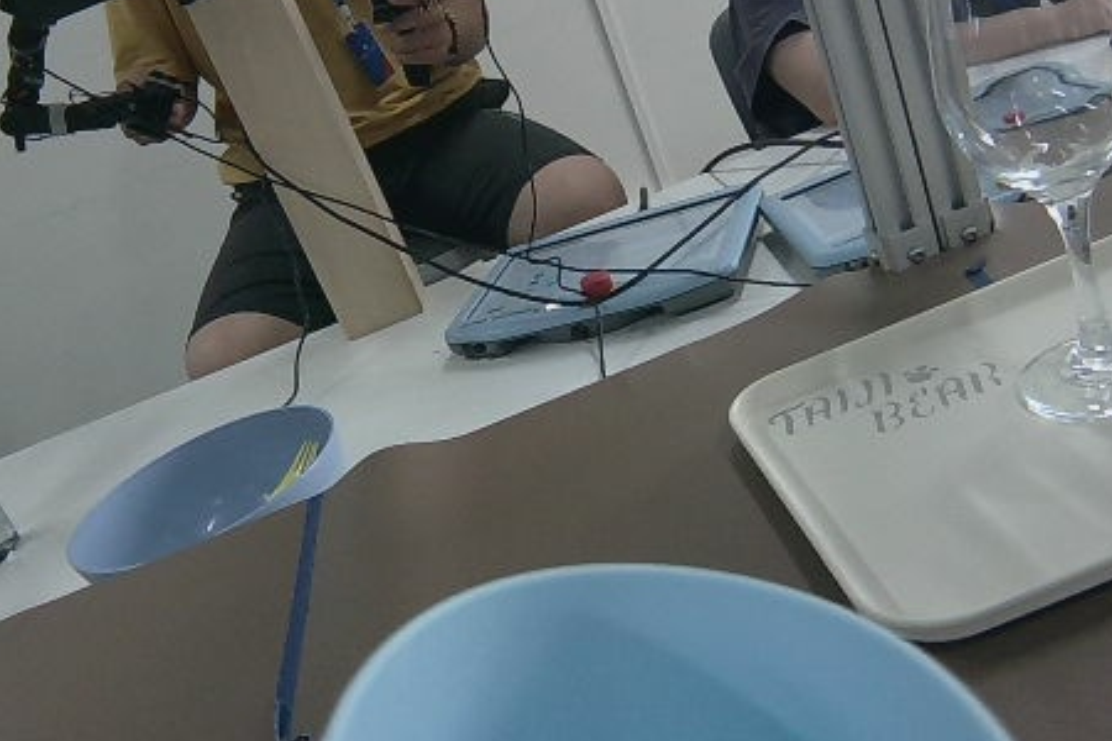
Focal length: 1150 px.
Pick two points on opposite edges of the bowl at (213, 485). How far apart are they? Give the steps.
True size: about 19.2 cm
Opposite edges: (70, 543), (334, 432)
Size in the image = sqrt((334 - 70)^2 + (543 - 432)^2) = 286 px
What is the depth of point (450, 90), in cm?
165.5
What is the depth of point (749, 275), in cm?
101.6
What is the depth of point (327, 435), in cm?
82.5
